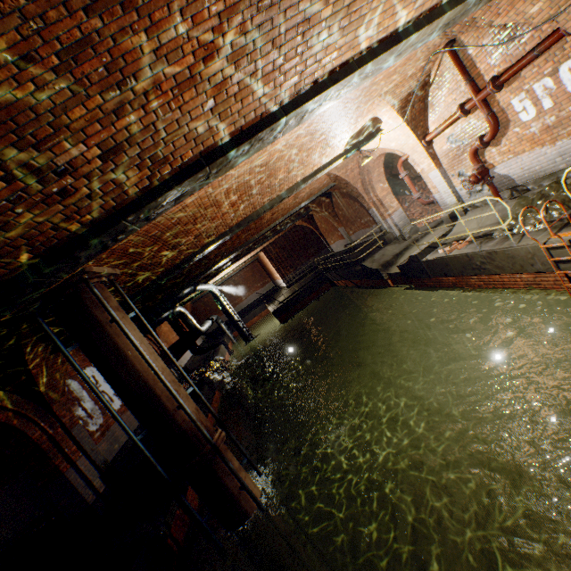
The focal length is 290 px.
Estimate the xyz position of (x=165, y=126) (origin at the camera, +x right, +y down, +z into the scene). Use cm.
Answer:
(-125, -166, 297)

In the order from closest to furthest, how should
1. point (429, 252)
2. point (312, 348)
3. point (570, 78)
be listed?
point (570, 78), point (429, 252), point (312, 348)

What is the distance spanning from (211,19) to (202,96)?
2.25ft

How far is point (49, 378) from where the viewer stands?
806 centimetres

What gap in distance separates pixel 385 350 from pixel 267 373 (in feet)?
42.4

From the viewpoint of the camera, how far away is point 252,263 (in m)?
33.5

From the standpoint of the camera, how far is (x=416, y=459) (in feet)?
31.0

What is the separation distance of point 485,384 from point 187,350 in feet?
62.7

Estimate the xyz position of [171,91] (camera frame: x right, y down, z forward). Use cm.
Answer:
(-107, -183, 269)

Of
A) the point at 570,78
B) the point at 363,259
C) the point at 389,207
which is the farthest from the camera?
the point at 363,259

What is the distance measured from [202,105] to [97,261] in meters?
3.88

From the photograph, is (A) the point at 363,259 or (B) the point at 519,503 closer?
(B) the point at 519,503

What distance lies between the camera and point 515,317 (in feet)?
25.4

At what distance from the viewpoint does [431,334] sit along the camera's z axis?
1320 centimetres

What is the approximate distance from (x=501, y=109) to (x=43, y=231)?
31.8 ft

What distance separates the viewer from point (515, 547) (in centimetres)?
630

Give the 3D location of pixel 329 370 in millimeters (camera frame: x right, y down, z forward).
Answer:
(2978, 5745, 19250)

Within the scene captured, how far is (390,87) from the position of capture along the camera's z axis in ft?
24.1

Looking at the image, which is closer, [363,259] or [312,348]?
[363,259]

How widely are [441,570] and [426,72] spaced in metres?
12.6

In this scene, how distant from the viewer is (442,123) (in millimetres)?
8484

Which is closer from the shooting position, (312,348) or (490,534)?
(490,534)

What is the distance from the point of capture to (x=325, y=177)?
12984 mm
